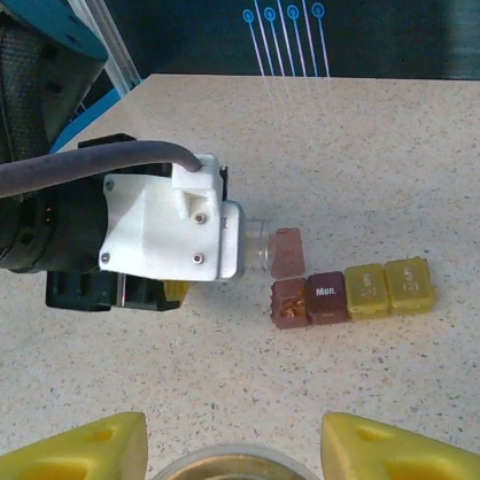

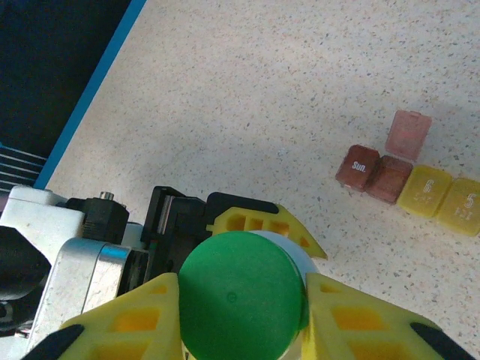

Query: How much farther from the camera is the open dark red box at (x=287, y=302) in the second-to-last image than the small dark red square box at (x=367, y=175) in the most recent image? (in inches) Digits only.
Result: 3.2
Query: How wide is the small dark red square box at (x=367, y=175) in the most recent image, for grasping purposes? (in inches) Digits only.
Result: 1.1
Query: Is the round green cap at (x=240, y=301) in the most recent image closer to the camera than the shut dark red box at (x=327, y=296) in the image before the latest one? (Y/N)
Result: Y
